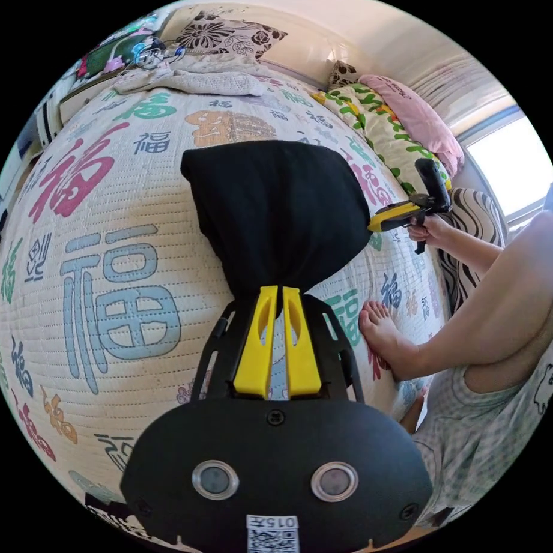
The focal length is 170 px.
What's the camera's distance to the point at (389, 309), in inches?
approx. 12.0 inches
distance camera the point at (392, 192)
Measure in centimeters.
approx. 51.0 centimeters
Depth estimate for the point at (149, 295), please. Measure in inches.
approx. 5.3 inches
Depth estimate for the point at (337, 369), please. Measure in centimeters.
approx. 6.3 centimeters
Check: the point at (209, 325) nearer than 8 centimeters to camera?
no
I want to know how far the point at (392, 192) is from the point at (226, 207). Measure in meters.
approx. 0.672 meters
